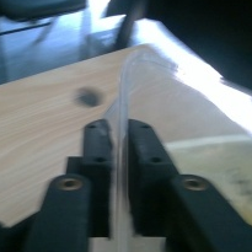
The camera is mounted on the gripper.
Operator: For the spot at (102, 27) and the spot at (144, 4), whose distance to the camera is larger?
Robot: the spot at (102, 27)
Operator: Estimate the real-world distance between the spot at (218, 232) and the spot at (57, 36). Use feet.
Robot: ~5.3 feet
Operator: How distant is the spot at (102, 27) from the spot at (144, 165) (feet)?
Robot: ~5.8 feet
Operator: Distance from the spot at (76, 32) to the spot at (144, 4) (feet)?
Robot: ~1.4 feet
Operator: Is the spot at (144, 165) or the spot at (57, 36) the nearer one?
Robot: the spot at (144, 165)
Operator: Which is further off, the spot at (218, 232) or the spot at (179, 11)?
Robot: the spot at (179, 11)
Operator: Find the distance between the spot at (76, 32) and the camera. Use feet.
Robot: ~5.3 feet
